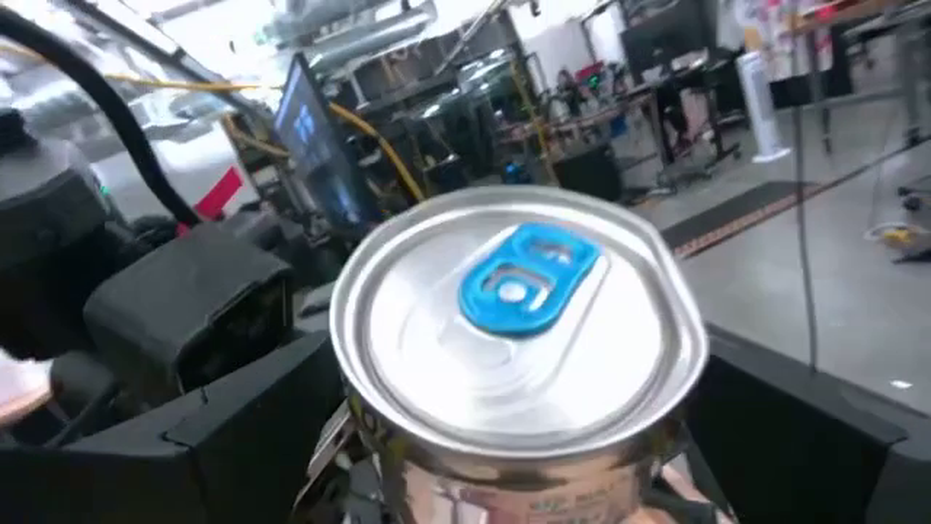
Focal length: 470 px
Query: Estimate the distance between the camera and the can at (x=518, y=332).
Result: It's roughly 3.9 inches from the lens.
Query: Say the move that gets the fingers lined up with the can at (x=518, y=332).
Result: Just 0.0 inches to the right and 0.3 inches up.
